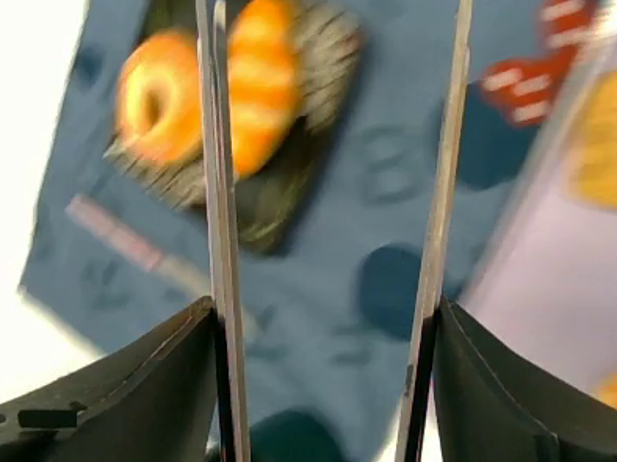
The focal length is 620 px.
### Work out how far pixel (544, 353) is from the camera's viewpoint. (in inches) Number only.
15.5

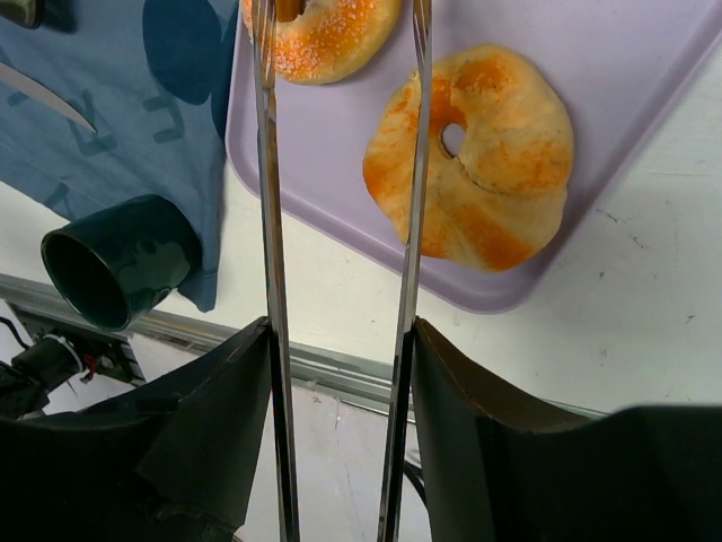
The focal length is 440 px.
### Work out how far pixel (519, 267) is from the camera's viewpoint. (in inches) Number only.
10.4

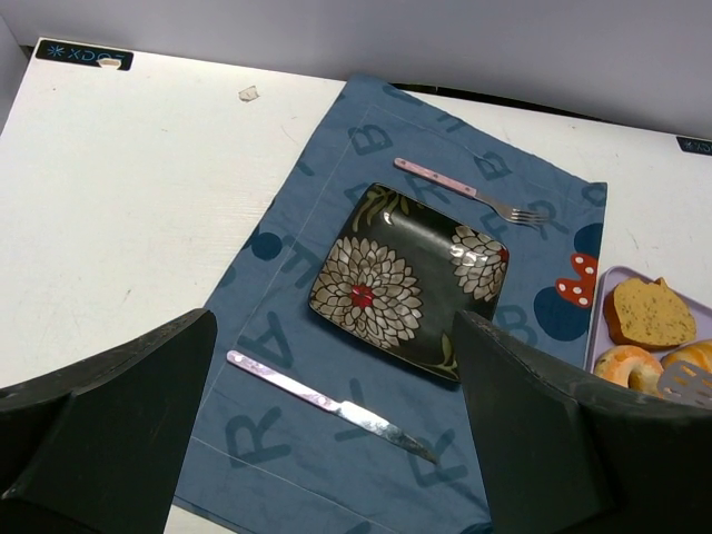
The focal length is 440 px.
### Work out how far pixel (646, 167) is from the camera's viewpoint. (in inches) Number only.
27.1

